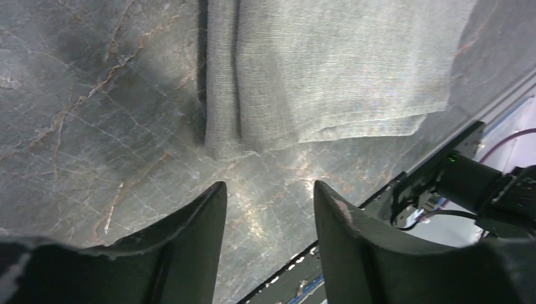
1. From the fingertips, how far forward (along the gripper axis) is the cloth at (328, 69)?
0.088 m or so.
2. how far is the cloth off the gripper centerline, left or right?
It's 0.042 m to the right.
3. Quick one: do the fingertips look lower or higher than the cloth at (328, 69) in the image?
In the image, the fingertips appear lower than the cloth at (328, 69).
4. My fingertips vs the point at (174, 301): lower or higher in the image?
In the image, the fingertips appear higher than the point at (174, 301).
